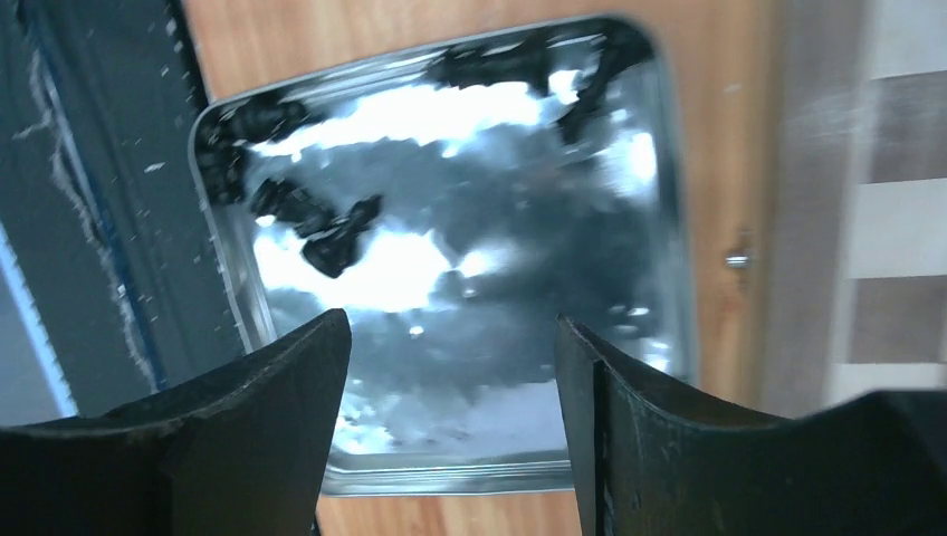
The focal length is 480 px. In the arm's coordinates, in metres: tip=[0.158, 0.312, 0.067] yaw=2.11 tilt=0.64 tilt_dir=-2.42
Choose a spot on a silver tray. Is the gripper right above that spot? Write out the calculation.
Silver tray: at (527, 231)
Spot straight below the gripper: (472, 277)
Offset right in the picture ≈ 0.023 m
Offset up in the picture ≈ 0.020 m
Picture right, in the arm's axes = (cos(yaw), sin(yaw)) = (cos(2.11), sin(2.11)) = (-0.513, 0.858)
Picture up, in the arm's axes = (-sin(yaw), cos(yaw)) = (-0.858, -0.513)
Move = offset right · picture right + offset up · picture up = 0.023 · (-0.513, 0.858) + 0.020 · (-0.858, -0.513) = (-0.029, 0.009) m
Target = tip + move = (0.158, 0.312) + (-0.029, 0.009) = (0.129, 0.321) m
Length of the move = √((-0.029)² + 0.009²) = 0.030 m
Lined up (within 0.02 m)? 0.030 ≥ 0.02, so no
